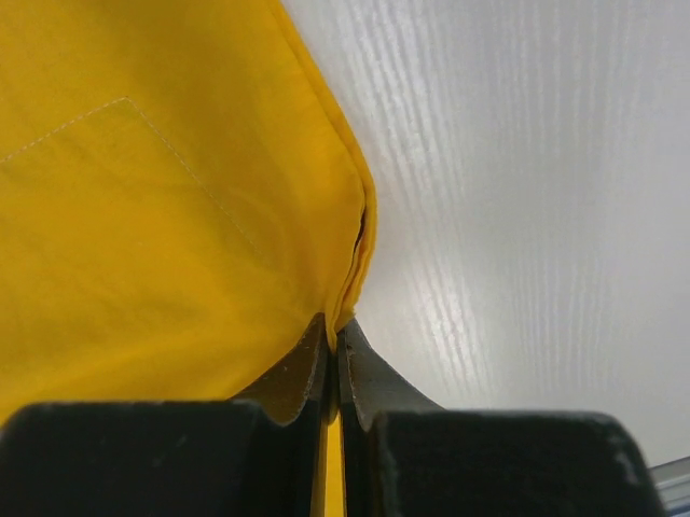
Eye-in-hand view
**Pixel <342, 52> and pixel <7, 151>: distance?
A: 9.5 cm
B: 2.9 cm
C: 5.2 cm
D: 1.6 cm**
A

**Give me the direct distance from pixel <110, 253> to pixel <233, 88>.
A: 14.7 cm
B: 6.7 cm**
B

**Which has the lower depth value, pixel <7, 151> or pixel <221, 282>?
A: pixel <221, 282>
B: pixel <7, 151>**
B

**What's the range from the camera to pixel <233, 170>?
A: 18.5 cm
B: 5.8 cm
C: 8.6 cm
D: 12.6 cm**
D

